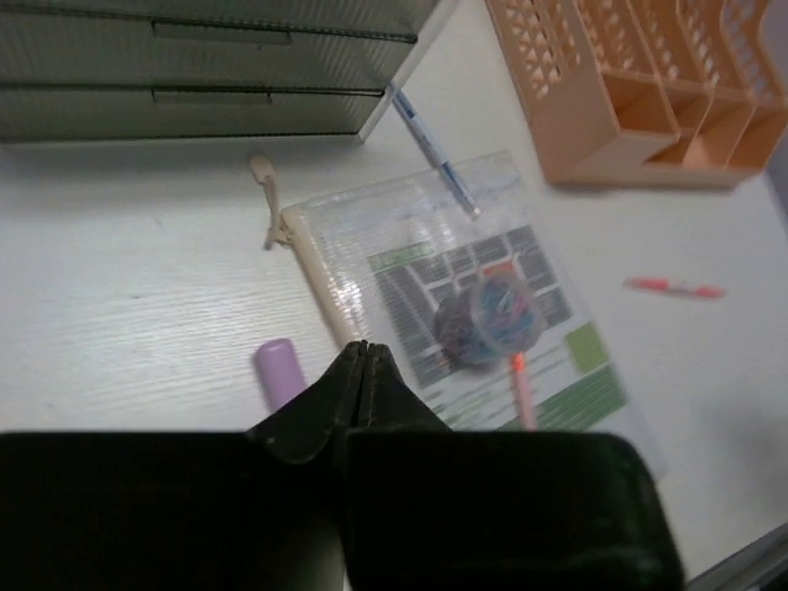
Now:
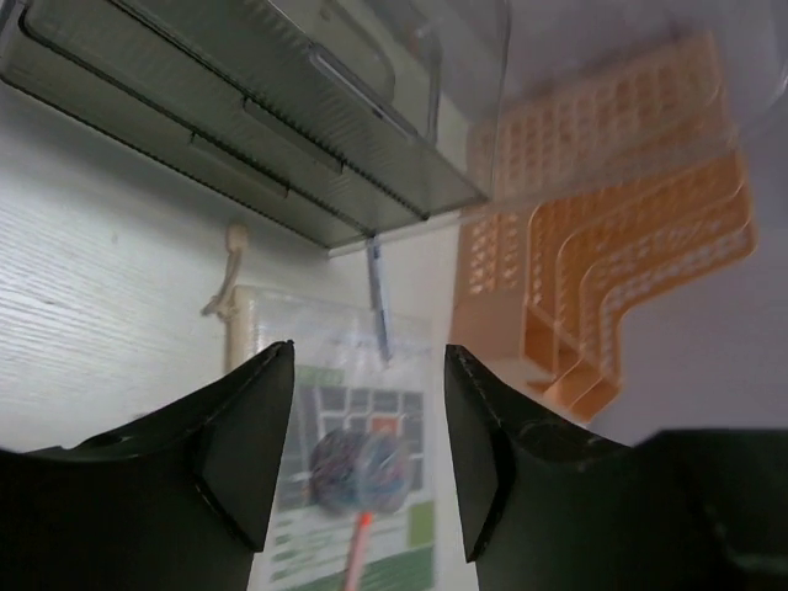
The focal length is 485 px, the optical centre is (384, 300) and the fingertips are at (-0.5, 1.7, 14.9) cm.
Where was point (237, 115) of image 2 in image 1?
[159, 46]
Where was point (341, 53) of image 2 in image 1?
out of view
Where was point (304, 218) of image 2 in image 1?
[310, 115]
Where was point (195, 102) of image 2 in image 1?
[129, 61]
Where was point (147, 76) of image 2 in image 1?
[74, 63]
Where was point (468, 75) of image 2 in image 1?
out of view
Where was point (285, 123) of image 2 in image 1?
[204, 26]
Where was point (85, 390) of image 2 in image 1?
[202, 352]
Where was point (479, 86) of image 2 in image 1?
out of view
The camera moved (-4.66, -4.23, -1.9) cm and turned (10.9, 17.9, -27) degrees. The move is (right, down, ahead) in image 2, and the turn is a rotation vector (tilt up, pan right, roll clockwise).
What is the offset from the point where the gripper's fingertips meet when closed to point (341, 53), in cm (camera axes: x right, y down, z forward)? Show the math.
Same point in image 1: out of view, so can't triangulate
Estimated depth ≈ 21.4 cm
Right of the camera = (x − centre x) × depth / focal length = (341 − 384) × 21.4 / 485 = -1.9 cm
Down from the camera = (y − centre y) × depth / focal length = (53 − 300) × 21.4 / 485 = -10.9 cm
Offset = (right, down, depth) − fingertips = (-1.9, -10.9, 21.4) − (-0.5, 1.7, 14.9) = (-1.4, -12.6, 6.5) cm
If I closed now, would that point be between the fingertips? no
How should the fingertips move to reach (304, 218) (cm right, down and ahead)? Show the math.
Same point in image 1: (310, 115)
Lens distortion: small
With the camera's turn undone = (310, 115) rotated by (-10.9, -17.9, 27) degrees = (233, 154)
Shift in x = 233 − 304 = -71 px
Pixels from centre = 233 − 384 = -151 px
Depth = (focal length × move right − pixels from centre × move ahead) / shift = (485 × (-4.66) − (-151) × (-1.9)) / (-71) = (-2260.1 − 286.9) / (-71) = -2547 / (-71) = 35.9 cm
Right of the camera = (x − centre x) × depth / focal length = (304 − 384) × 35.9 / 485 = -5.9 cm
Down from the camera = (y − centre y) × depth / focal length = (218 − 300) × 35.9 / 485 = -6.1 cm
Offset = (right, down, depth) − fingertips = (-5.9, -6.1, 35.9) − (-0.5, 1.7, 14.9) = (-5.4, -7.8, 21.0) cm
If I closed now, would that point be between the fingertips? no
